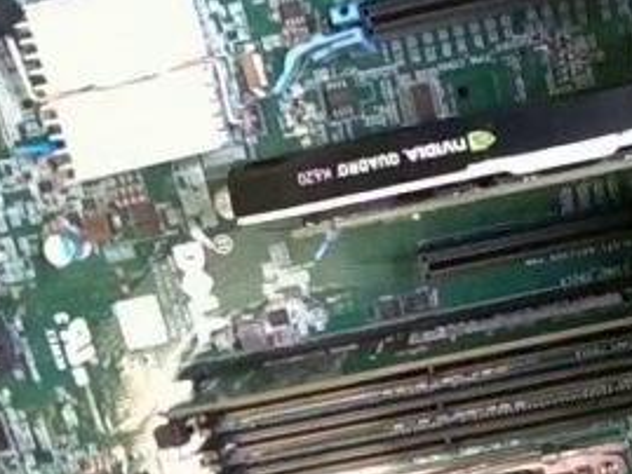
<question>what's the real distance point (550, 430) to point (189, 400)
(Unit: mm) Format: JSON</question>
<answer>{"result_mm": 95}</answer>
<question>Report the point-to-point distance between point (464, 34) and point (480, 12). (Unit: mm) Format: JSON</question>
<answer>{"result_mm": 10}</answer>
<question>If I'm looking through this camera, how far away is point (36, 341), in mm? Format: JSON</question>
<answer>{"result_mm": 269}</answer>
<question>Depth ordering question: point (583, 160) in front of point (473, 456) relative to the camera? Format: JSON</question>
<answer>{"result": true}</answer>
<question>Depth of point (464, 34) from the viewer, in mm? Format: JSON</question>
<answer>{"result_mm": 233}</answer>
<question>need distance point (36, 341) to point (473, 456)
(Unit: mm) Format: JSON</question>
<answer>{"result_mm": 125}</answer>
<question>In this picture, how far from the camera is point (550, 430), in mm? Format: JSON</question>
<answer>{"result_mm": 242}</answer>
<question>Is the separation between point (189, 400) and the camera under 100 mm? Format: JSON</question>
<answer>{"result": false}</answer>
